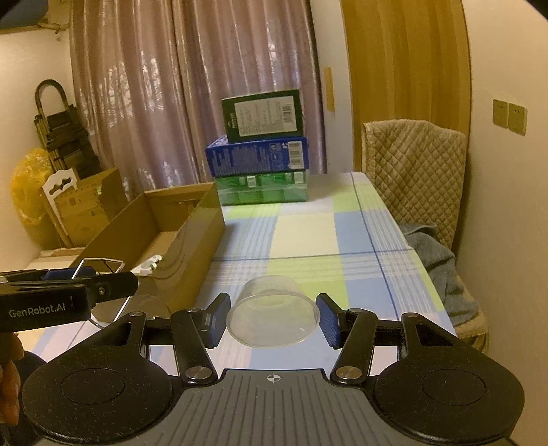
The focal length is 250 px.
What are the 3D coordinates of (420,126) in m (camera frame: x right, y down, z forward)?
(0.504, -0.381, 0.714)

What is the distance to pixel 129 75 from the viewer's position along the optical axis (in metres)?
1.367

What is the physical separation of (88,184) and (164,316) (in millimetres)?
1238

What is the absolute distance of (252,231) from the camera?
634mm

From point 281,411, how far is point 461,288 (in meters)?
0.947

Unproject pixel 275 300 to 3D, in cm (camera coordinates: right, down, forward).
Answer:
(0.2, 3.4, 13.6)

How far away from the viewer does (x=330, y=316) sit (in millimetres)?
105

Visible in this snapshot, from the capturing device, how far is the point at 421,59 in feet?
2.016

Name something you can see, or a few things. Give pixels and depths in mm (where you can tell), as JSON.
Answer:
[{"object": "quilted beige cover", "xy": [414, 168], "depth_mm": 777}, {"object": "yellow bag", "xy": [29, 185]}, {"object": "grey-blue cloth", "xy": [442, 264], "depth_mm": 738}, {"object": "pink curtain", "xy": [192, 86], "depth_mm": 1375}, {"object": "clear plastic cup", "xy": [272, 317]}]

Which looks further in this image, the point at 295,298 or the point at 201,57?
the point at 201,57

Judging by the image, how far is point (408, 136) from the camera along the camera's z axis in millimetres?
734

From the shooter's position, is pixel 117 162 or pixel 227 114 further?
pixel 117 162

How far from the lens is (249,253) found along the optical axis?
561mm

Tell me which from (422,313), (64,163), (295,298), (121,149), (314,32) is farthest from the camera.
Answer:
(121,149)

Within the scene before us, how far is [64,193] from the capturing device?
3.863ft

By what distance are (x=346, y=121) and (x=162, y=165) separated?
1448 mm

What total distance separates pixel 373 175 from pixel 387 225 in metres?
0.297

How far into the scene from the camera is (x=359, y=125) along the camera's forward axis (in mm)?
781
